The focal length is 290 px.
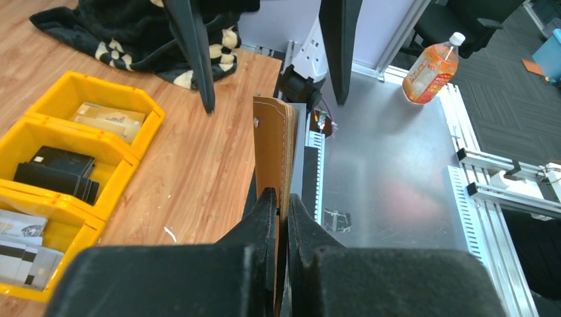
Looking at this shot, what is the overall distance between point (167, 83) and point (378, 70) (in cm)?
61.9

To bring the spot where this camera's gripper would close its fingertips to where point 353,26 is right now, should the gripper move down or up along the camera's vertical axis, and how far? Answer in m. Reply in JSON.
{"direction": "up", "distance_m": 0.090}

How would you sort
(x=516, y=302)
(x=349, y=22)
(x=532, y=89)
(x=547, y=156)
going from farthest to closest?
(x=532, y=89) > (x=547, y=156) > (x=516, y=302) > (x=349, y=22)

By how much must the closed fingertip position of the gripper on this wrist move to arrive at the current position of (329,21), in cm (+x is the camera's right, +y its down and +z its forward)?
(2.6, -10.1, 1.8)

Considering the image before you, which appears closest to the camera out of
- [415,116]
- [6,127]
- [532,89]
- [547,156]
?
[6,127]

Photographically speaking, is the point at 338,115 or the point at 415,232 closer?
the point at 415,232

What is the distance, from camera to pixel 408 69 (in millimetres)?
2263

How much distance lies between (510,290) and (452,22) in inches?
87.75

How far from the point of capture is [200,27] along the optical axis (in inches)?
5.68

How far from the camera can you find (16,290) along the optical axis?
338mm

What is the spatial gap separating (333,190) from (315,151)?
0.336 feet

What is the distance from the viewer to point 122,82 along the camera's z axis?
63.4 cm

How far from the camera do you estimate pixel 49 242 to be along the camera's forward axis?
43.0 centimetres

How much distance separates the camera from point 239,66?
0.755m

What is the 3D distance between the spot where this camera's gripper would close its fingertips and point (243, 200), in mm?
412

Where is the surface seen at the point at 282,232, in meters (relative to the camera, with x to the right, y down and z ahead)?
(-0.001, 0.028, 0.114)

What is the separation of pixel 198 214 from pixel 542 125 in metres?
3.220

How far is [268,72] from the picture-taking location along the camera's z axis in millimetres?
767

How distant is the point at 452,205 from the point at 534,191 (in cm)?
28.9

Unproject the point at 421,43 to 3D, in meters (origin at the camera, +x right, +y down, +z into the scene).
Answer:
(1.021, -0.887, 2.123)

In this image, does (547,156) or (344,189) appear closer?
(344,189)

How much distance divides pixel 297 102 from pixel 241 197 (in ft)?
0.732

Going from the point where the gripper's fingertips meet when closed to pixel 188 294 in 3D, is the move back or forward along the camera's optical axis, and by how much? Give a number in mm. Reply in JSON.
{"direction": "back", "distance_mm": 119}

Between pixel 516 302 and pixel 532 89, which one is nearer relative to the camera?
pixel 516 302

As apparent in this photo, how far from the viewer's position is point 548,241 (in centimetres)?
73.8

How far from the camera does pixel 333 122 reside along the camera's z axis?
720 mm

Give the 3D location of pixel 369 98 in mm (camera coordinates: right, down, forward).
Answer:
(239, -181, 813)
